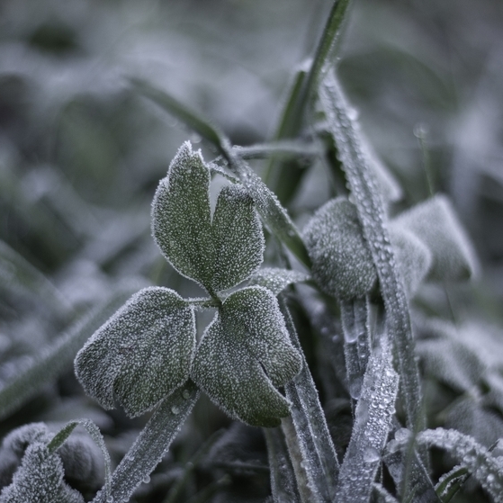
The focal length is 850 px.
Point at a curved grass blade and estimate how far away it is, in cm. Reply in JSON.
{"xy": [376, 242], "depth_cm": 11.1}
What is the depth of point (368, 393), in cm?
10.5
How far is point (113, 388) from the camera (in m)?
0.100
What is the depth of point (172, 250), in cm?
10.4
